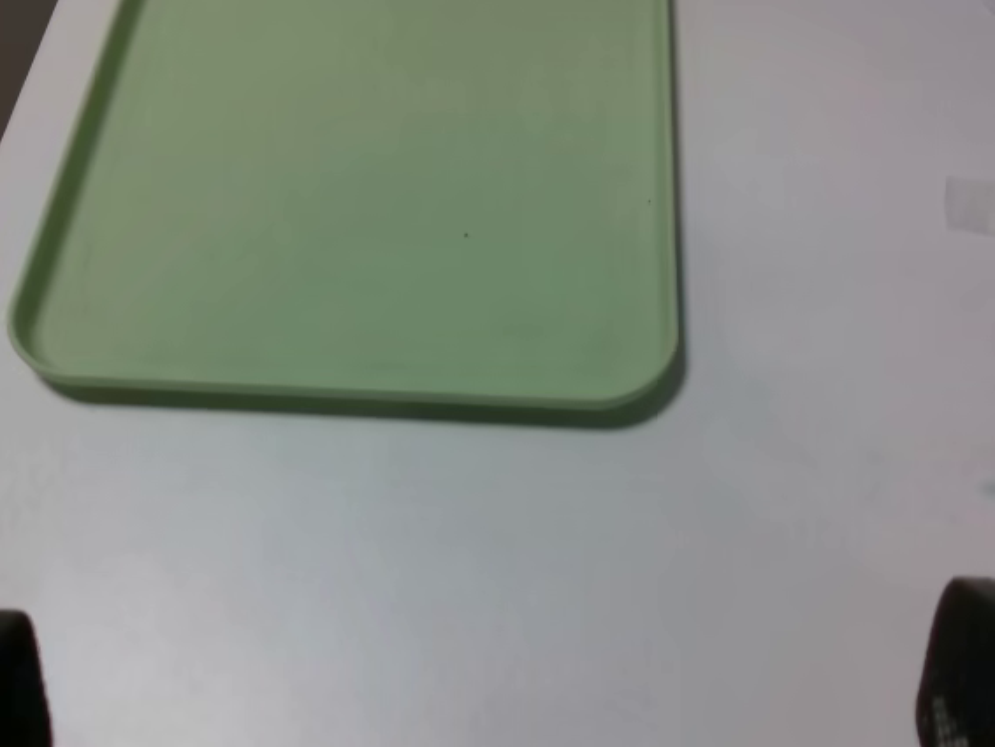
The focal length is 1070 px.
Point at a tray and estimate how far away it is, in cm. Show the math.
Location: (361, 197)
Edges: (50, 206), (674, 206)
Apparent size = 674 - 50 = 624 px
Physical size ≈ 26.4 cm
Depth = focal length * physical size / apparent size = 1070 * 26.4 / 624 = 45.3 cm
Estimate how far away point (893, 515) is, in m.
0.38
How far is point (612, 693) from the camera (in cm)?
34.9
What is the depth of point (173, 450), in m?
0.41
